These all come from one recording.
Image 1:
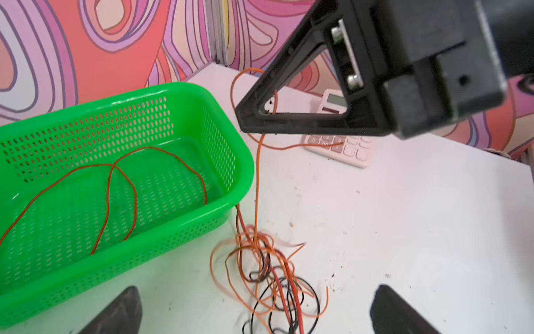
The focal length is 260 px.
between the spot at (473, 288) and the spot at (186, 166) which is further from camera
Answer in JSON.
{"value": "spot at (186, 166)"}
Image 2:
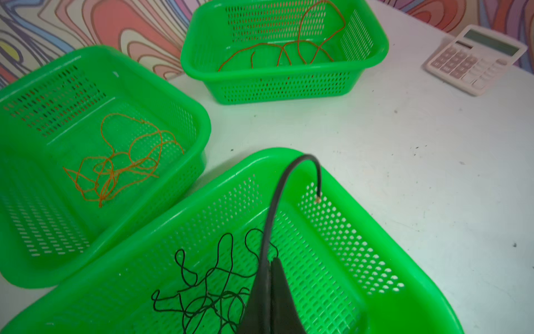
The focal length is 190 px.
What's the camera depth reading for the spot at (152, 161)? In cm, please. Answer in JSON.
{"value_cm": 34.7}
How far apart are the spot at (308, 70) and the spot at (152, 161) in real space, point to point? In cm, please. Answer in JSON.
{"value_cm": 31.8}
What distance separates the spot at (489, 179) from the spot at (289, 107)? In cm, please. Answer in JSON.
{"value_cm": 35.8}
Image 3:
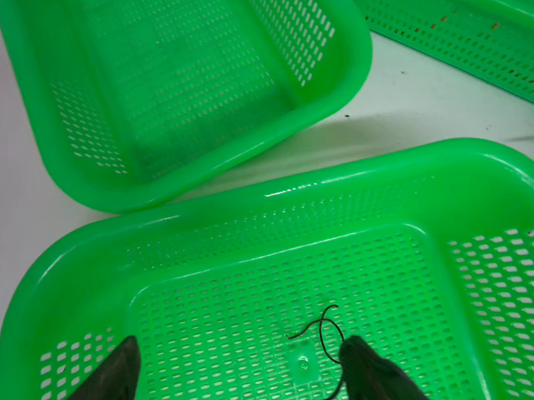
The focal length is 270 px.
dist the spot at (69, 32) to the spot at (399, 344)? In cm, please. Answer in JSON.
{"value_cm": 46.3}
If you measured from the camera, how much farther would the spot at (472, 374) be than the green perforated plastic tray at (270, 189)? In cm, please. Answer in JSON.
{"value_cm": 6.9}
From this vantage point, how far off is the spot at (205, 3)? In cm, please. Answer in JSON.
{"value_cm": 33.2}
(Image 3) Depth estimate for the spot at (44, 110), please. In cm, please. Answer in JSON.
{"value_cm": 18.5}
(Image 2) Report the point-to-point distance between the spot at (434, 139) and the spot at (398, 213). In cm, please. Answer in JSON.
{"value_cm": 16.6}
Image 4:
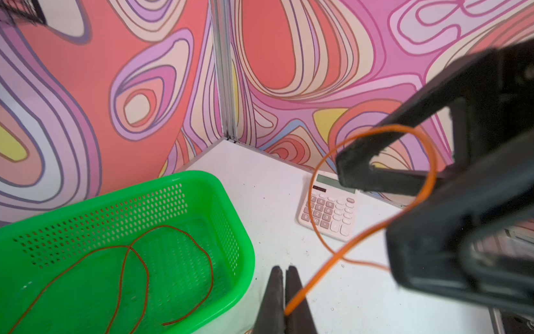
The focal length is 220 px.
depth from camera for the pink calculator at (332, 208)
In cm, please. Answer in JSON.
{"value_cm": 49.4}
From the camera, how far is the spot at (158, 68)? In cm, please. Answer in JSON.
{"value_cm": 49.9}
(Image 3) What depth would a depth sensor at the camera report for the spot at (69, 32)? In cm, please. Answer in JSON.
{"value_cm": 29.1}
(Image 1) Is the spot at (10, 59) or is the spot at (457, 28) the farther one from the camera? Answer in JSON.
{"value": "spot at (10, 59)"}
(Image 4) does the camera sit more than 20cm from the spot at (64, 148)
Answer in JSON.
{"value": true}
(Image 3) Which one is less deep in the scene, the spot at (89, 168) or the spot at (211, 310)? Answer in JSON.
{"value": "spot at (89, 168)"}
